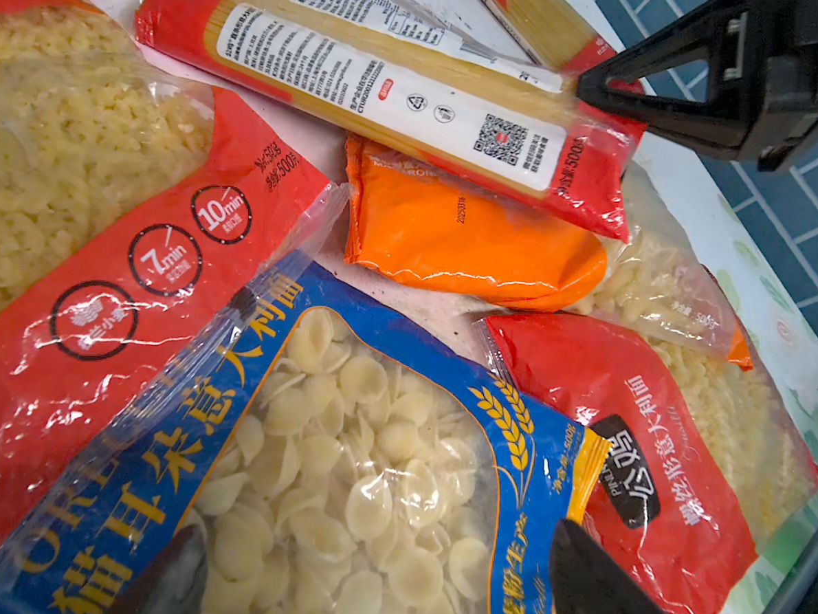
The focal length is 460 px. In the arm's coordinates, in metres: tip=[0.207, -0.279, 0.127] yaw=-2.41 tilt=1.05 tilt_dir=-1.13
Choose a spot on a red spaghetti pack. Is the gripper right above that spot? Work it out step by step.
Red spaghetti pack: pixel (711, 472)
Going straight down, the gripper lands at: (266, 549)
Gap right in the image ≈ 0.244 m
Gap up in the image ≈ 0.034 m
Image right, in the arm's axes = (cos(yaw), sin(yaw)) = (cos(-2.41), sin(-2.41)) = (-0.744, -0.668)
Image up, in the arm's axes = (-sin(yaw), cos(yaw)) = (0.668, -0.744)
Move = gap right · image right + gap up · image up = 0.244 · (-0.744, -0.668) + 0.034 · (0.668, -0.744) = (-0.159, -0.188) m
New position = tip + move = (0.207, -0.279) + (-0.159, -0.188) = (0.048, -0.467) m
Length of the move = √((-0.159)² + (-0.188)²) = 0.246 m
Lined up (within 0.02 m)? 0.246 ≥ 0.02, so no
